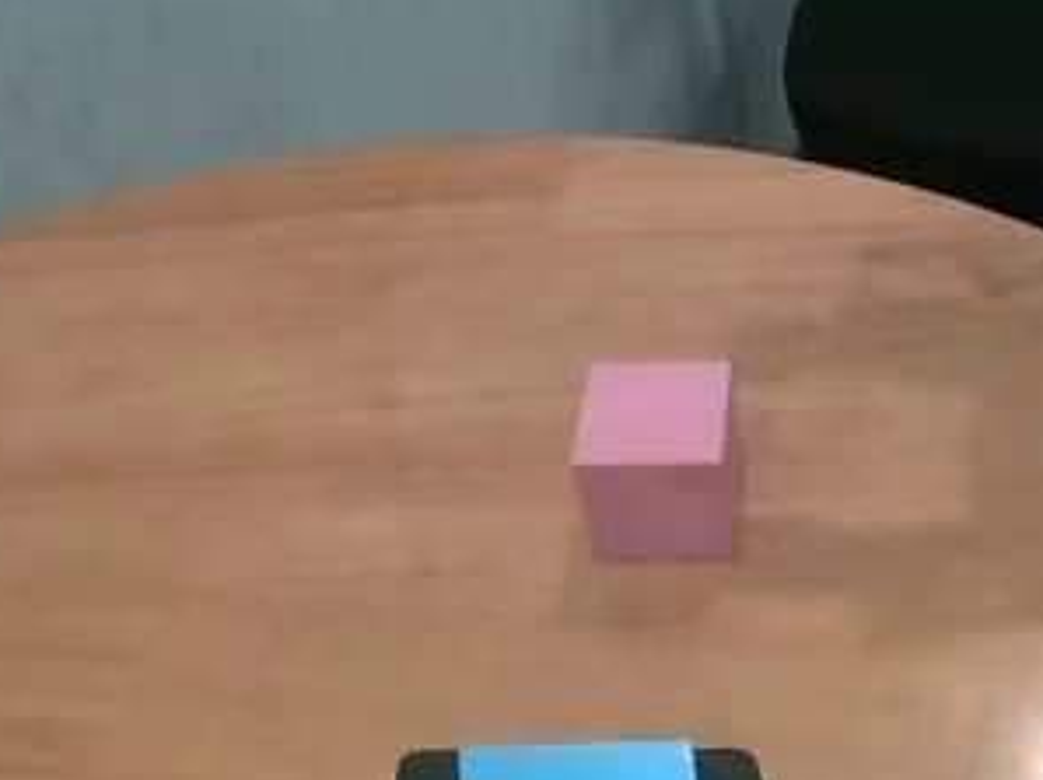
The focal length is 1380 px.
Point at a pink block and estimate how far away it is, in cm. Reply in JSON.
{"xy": [659, 445], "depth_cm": 27.4}
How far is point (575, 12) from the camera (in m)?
1.05
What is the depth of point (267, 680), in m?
0.29
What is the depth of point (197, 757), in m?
0.28
